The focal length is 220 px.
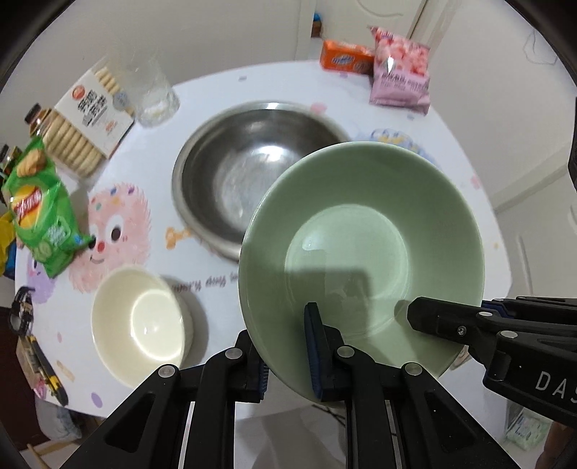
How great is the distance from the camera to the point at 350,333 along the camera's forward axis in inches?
5.30

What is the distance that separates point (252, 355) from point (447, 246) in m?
0.115

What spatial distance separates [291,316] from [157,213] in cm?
21.8

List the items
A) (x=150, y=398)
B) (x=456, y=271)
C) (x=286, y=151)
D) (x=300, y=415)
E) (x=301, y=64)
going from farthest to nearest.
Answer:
1. (x=301, y=64)
2. (x=286, y=151)
3. (x=300, y=415)
4. (x=456, y=271)
5. (x=150, y=398)

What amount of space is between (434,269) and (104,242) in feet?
1.176

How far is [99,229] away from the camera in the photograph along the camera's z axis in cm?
22.7

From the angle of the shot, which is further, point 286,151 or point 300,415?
point 286,151

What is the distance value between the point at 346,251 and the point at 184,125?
31.1 centimetres

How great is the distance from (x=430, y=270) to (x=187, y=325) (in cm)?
19.4

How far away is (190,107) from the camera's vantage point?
283 mm

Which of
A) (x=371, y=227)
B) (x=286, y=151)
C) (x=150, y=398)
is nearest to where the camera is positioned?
(x=150, y=398)

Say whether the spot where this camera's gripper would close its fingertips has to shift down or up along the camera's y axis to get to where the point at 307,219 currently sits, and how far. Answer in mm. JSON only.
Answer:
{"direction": "up", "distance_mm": 55}

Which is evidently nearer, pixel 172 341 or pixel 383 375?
pixel 383 375

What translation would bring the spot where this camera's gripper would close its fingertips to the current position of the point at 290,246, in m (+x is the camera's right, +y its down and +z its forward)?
(0.001, -0.039, 0.001)

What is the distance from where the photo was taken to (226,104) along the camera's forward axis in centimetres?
28.6

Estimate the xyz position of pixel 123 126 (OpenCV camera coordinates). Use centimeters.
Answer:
(-28.4, -21.7, 25.1)

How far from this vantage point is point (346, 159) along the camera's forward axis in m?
0.092

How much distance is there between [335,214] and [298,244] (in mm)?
29

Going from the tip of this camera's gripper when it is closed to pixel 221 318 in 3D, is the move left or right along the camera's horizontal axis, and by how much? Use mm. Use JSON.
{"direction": "left", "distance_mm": 70}

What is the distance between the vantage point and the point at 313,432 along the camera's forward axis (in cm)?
19.1

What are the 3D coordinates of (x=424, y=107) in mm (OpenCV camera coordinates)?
(253, -274, 292)

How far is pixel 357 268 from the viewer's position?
0.134m

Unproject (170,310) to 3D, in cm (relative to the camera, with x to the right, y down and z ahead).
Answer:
(-13.1, 6.2, 21.2)

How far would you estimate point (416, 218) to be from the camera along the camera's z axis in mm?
114

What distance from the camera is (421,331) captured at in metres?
0.102

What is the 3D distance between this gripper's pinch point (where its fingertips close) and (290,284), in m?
0.017
